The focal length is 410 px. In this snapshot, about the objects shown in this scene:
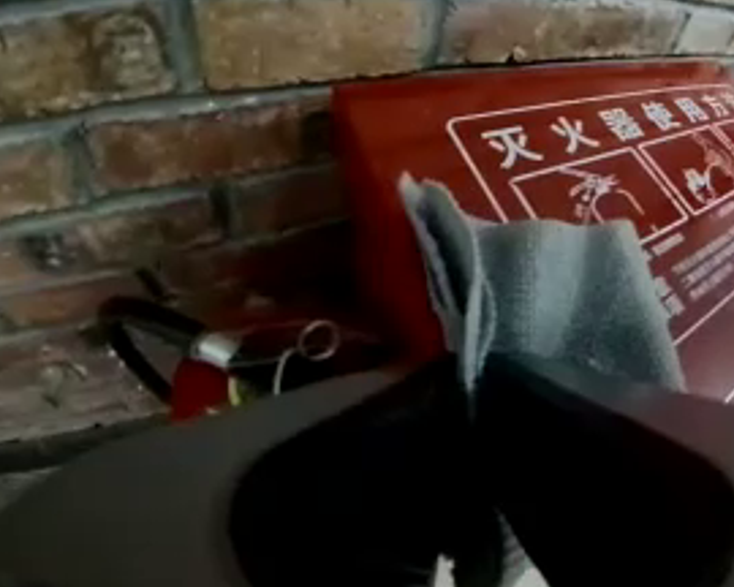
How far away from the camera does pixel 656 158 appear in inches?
6.65

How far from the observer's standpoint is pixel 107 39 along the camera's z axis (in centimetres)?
13.7

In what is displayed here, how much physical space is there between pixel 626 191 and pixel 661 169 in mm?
35

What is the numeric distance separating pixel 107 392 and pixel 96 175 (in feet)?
1.023

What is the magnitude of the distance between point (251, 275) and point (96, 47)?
0.675 ft

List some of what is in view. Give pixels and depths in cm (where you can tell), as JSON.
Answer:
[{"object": "box", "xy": [667, 180], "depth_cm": 16.4}, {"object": "cloth", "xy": [553, 289]}]

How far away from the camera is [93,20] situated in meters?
0.128

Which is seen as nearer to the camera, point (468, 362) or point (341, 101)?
point (468, 362)

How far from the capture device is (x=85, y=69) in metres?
0.145

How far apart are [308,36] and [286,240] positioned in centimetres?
16.0

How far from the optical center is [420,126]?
0.524 ft

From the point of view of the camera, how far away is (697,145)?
17.9 centimetres

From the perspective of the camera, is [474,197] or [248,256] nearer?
[474,197]

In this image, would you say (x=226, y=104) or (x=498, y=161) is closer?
(x=498, y=161)

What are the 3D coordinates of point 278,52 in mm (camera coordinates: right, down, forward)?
(-45, -107, 168)

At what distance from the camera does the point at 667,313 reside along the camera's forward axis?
138 mm

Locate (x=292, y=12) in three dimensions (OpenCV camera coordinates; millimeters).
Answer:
(-38, -118, 151)

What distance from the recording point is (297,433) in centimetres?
8.0
